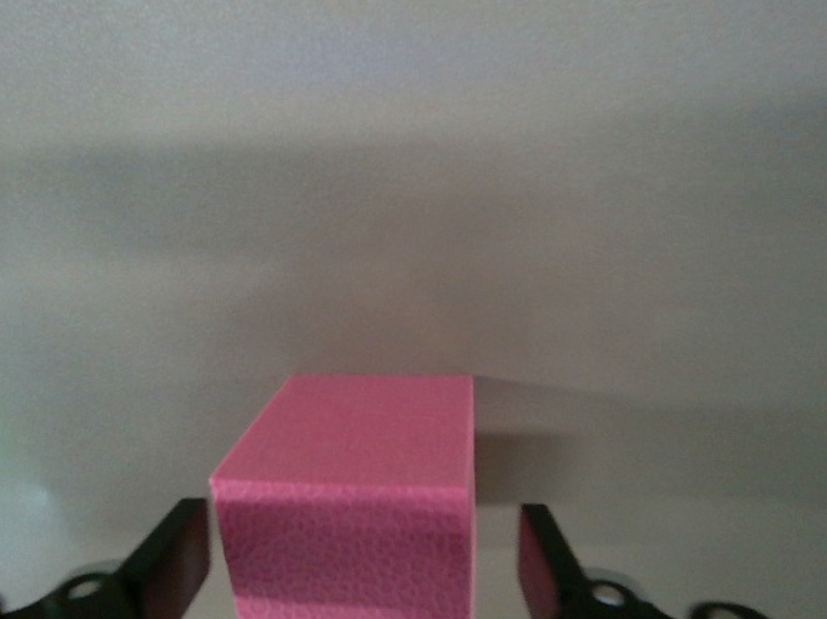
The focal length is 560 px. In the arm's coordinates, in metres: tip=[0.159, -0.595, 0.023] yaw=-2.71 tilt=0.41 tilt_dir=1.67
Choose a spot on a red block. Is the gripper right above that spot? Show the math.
Red block: pixel (352, 539)
Where the gripper would land: (364, 533)
Offset right in the picture ~ 0.004 m
Offset up in the picture ~ 0.031 m
Picture right, in the arm's axes = (cos(yaw), sin(yaw)) = (cos(-2.71), sin(-2.71)) = (-0.908, -0.418)
Picture up, in the arm's axes = (-sin(yaw), cos(yaw)) = (0.418, -0.908)
Move = offset right * picture right + offset up * picture up = 0.004 * (-0.908, -0.418) + 0.031 * (0.418, -0.908) = (0.009, -0.030) m
Target = tip + move = (0.159, -0.595) + (0.009, -0.030) = (0.168, -0.625) m
Distance to move = sqrt(0.009**2 + (-0.030)**2) = 0.031 m
Lined up (within 0.02 m)? 0.031 >= 0.02, so no
